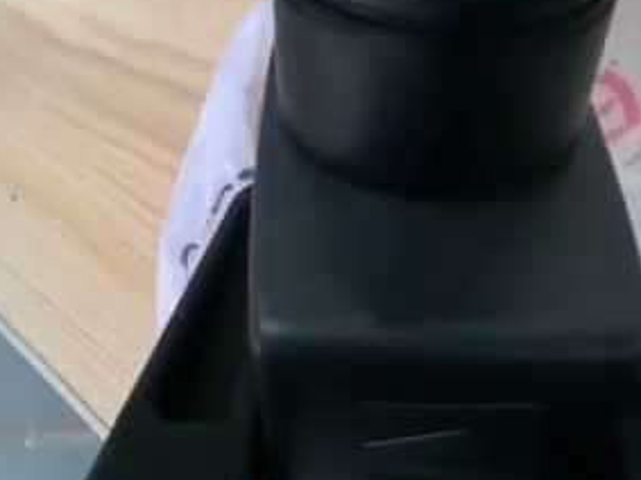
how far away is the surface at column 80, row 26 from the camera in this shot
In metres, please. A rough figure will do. 0.37 metres.
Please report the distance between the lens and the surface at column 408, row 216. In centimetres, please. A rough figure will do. 7 centimetres.
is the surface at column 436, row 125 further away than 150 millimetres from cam No.
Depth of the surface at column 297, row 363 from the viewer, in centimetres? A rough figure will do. 7 centimetres.
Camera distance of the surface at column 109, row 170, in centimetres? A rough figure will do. 32 centimetres.
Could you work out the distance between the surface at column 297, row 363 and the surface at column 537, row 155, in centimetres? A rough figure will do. 3 centimetres.
